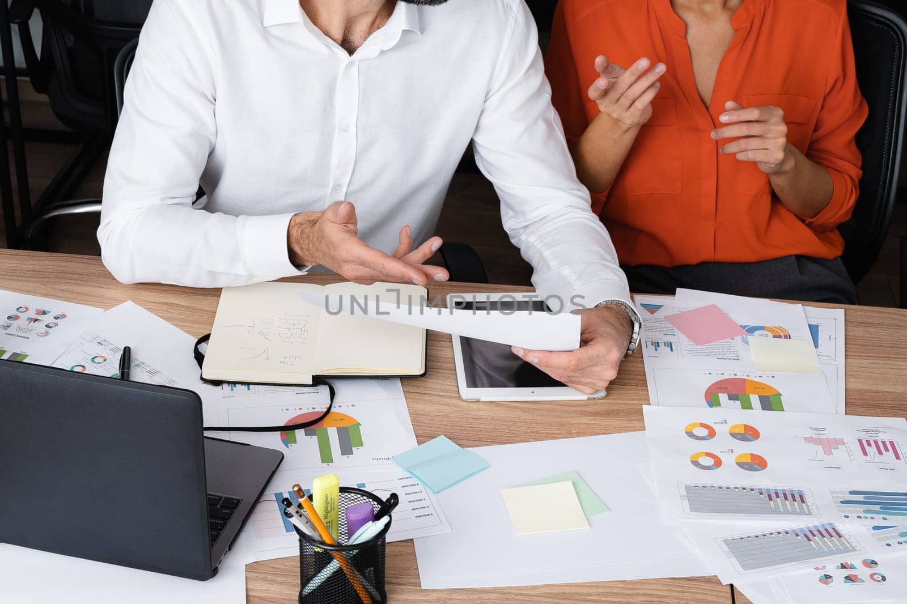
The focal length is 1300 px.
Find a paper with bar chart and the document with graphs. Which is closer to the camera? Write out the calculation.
Paper with bar chart: at (368, 478), depth ~ 140.0 cm
Document with graphs: at (734, 357), depth ~ 162.4 cm
Depths: 140.0 < 162.4
Answer: paper with bar chart
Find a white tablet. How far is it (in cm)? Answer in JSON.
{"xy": [500, 359], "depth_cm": 159.0}
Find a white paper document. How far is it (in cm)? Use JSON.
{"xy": [571, 549], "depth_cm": 134.6}
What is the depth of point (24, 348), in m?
1.51
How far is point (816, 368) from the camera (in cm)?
162.1
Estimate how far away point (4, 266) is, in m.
1.66
